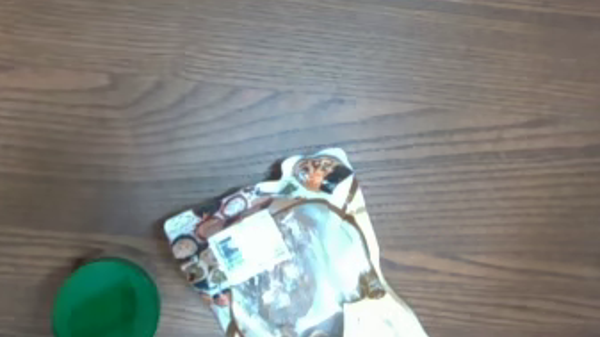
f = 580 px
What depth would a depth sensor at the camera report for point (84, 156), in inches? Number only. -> 16.9
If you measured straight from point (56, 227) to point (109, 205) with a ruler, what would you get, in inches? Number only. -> 1.7
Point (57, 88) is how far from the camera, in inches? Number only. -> 16.8
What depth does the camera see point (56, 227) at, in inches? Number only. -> 16.6
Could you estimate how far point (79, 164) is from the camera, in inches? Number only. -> 16.8
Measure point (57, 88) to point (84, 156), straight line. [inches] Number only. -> 2.2
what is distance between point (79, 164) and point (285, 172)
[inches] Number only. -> 6.2
